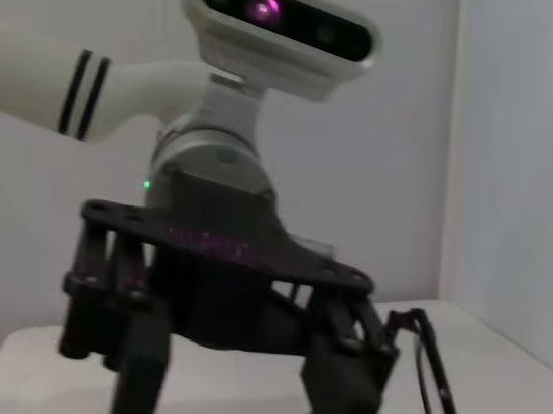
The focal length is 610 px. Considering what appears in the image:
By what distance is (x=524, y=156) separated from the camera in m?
0.677

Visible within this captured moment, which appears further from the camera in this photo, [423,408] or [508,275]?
[508,275]

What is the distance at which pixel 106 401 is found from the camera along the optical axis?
571mm

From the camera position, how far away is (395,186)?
82.9cm

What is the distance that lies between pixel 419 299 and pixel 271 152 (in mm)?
310

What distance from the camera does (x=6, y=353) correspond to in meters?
0.661

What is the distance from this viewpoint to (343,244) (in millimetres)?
830

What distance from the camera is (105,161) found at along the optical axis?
0.720 metres

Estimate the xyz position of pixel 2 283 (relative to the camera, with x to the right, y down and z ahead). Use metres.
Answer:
(-0.318, 0.089, 0.721)

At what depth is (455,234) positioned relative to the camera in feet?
2.737

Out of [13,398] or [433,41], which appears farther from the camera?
[433,41]

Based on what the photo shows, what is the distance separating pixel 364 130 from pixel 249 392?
1.229 feet

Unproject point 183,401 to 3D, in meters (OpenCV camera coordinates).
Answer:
(-0.087, 0.183, 0.576)

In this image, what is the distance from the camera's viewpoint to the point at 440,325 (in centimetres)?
76.6

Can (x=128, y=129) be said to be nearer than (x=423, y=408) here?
No

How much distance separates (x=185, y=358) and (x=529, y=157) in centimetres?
43.2

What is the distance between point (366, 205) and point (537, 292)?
0.247 meters

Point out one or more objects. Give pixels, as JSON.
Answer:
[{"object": "glasses", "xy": [431, 368]}]
